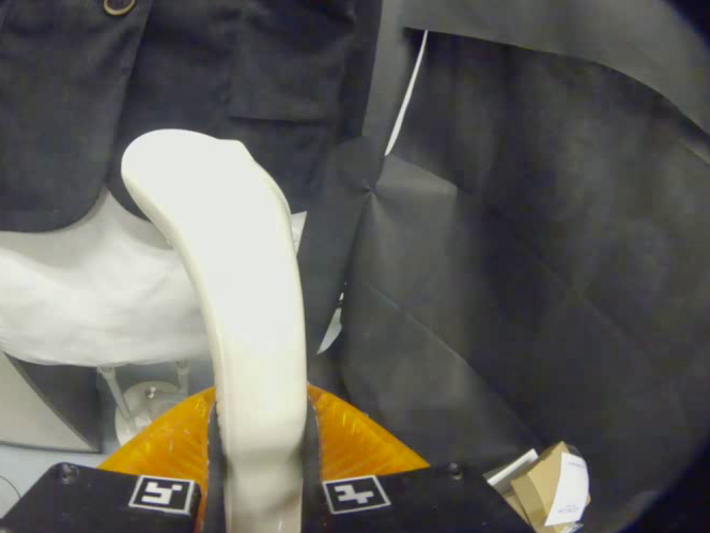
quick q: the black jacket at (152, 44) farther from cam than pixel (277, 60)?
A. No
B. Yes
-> A
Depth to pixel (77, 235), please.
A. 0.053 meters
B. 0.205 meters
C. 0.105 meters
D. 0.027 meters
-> B
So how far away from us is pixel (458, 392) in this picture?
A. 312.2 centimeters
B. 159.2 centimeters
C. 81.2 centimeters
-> C
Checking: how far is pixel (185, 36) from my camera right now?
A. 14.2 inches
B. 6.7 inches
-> B
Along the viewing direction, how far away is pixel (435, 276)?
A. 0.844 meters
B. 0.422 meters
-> A
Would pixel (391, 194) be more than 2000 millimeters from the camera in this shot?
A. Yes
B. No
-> B
